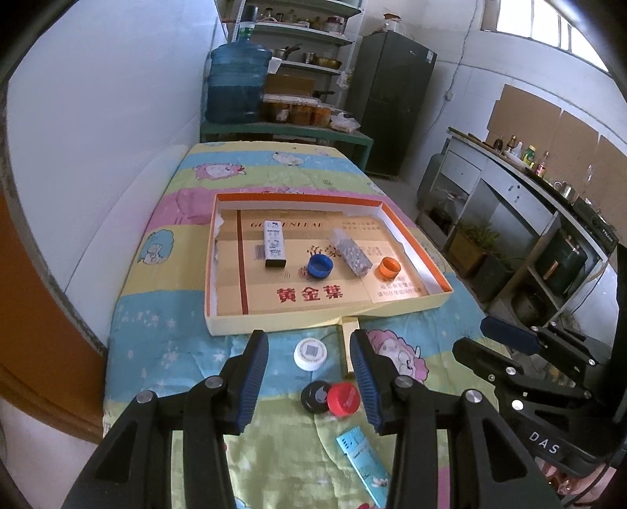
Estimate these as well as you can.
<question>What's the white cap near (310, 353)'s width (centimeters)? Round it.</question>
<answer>It measures about 3 centimeters.</answer>
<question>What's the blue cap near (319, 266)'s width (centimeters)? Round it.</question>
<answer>It measures about 3 centimeters.</answer>
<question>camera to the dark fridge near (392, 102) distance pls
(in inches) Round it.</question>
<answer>The depth is 64 inches.</answer>
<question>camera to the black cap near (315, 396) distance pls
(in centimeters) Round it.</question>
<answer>Roughly 18 centimeters from the viewpoint.</answer>
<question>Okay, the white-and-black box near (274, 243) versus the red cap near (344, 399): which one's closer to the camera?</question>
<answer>The red cap is nearer.</answer>
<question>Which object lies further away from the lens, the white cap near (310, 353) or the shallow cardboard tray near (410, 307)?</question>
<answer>the shallow cardboard tray</answer>
